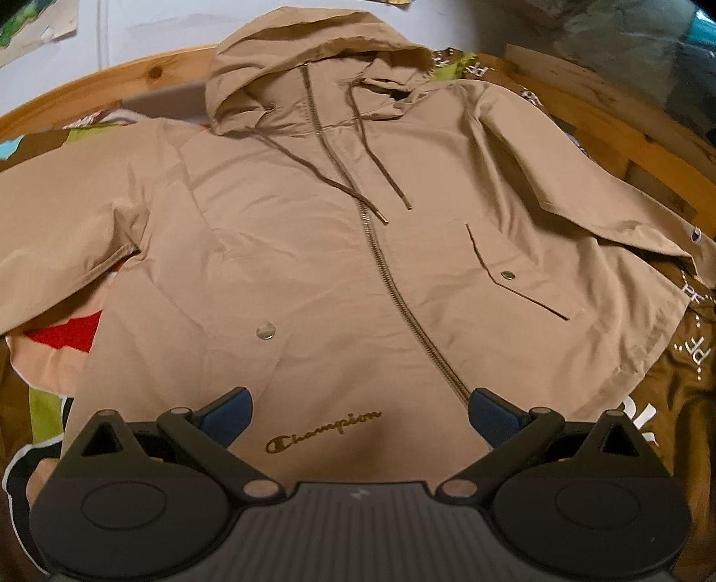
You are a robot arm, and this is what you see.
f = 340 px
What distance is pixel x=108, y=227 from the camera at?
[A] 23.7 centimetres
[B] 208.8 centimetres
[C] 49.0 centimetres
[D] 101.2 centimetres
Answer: [A] 23.7 centimetres
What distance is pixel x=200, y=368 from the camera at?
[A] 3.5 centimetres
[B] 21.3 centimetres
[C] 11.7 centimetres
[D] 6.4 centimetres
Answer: [B] 21.3 centimetres
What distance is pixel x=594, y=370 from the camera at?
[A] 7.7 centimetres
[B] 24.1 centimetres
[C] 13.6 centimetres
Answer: [B] 24.1 centimetres
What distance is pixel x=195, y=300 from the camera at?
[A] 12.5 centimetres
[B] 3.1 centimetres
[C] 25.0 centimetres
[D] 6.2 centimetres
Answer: [C] 25.0 centimetres
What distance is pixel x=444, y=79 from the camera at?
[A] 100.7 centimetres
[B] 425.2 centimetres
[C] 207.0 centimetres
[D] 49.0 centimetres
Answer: [D] 49.0 centimetres
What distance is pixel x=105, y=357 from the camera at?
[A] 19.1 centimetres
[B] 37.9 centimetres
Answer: [A] 19.1 centimetres
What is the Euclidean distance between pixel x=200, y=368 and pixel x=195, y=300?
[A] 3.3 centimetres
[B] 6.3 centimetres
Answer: [B] 6.3 centimetres
